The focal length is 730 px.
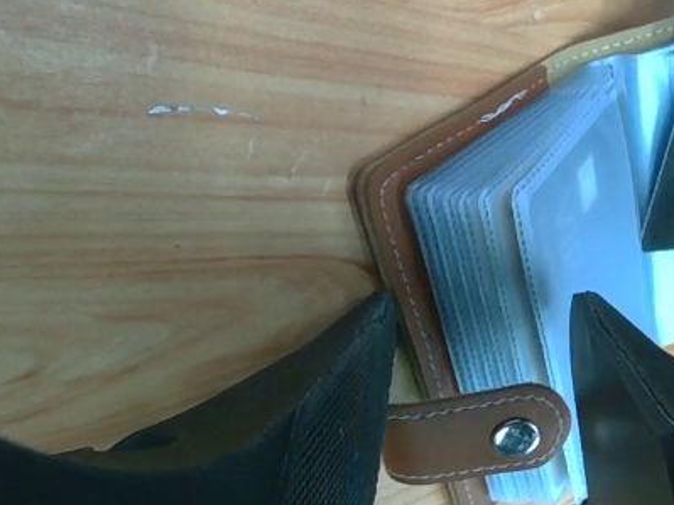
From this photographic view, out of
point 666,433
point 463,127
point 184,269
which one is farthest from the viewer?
point 463,127

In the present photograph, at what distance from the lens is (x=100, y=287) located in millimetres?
119

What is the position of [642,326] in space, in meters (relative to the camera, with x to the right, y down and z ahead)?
(0.084, 0.021, 0.191)

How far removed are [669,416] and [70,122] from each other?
0.290 feet

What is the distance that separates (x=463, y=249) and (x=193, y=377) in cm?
5.4

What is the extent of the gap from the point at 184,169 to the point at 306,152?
0.023m

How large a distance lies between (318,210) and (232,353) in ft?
0.097

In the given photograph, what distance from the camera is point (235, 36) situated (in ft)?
0.392

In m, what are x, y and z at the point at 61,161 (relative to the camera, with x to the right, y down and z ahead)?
(-0.038, -0.013, 0.110)

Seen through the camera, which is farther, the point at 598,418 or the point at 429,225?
the point at 429,225

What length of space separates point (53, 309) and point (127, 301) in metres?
0.011

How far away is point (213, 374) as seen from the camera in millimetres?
134

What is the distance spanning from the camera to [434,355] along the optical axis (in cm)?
15.5

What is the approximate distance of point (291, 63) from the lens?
12.6cm

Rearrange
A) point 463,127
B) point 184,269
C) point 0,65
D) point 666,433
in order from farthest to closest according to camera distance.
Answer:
point 463,127
point 184,269
point 0,65
point 666,433

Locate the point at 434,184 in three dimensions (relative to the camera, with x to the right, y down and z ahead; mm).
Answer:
(19, -13, 139)

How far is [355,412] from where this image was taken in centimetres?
11.6

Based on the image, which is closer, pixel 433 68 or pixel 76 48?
pixel 76 48

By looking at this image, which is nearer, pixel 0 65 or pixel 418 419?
pixel 0 65

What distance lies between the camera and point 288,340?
5.60 inches

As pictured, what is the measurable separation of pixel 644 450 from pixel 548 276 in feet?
0.248

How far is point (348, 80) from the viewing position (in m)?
0.134

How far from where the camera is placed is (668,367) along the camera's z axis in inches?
3.78
